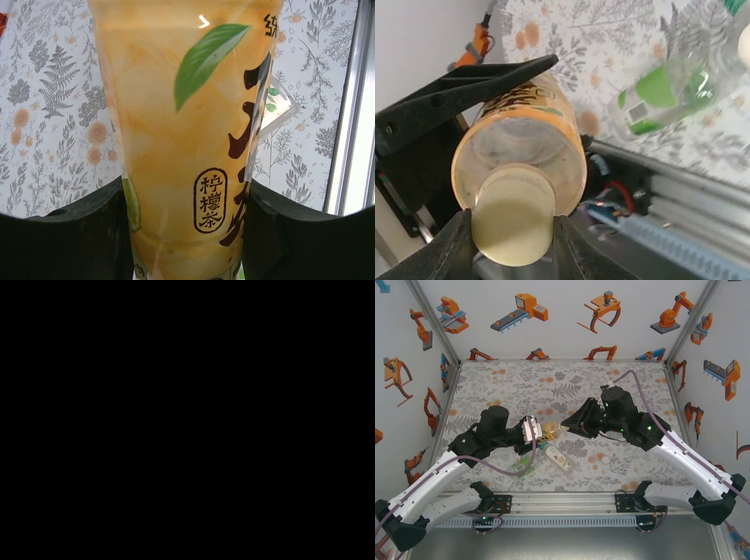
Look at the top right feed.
The cap at <511, 221>: how wide? (Unit: centimeters)

2.9 cm

